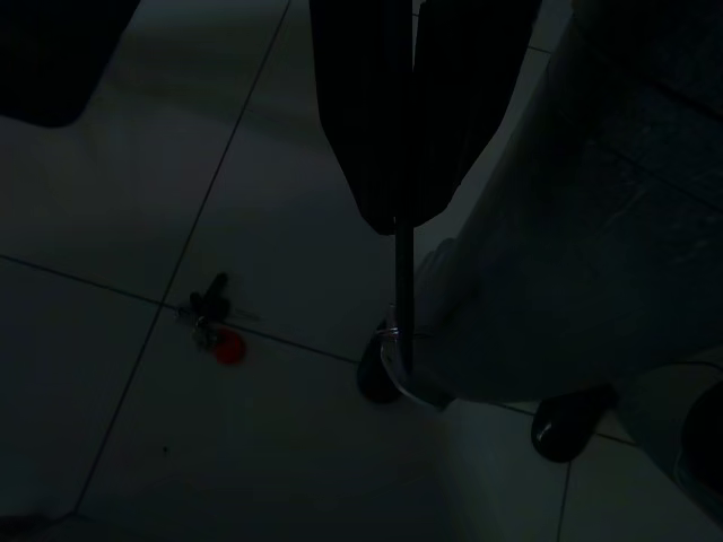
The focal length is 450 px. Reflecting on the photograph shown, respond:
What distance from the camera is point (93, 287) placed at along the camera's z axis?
1.930 feet

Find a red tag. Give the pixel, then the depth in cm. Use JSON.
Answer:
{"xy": [229, 348], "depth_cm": 55.7}

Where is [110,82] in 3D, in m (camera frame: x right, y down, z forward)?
(-0.392, -0.304, 0.689)

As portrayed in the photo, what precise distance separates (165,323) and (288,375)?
6.88 inches

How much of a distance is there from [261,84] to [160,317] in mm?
384

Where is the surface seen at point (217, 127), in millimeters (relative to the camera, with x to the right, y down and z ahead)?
(-216, -226, 665)

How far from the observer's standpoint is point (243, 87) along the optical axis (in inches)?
27.07

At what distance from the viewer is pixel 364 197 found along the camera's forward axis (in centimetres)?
8.9

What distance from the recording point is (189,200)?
62.9 centimetres

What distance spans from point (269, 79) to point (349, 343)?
429mm

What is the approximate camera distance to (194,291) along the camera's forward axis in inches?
23.26

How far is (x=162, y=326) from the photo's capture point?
1.894 feet

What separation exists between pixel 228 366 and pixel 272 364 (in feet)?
0.18

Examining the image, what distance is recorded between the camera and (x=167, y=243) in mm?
609

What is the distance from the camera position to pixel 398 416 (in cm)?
56.4
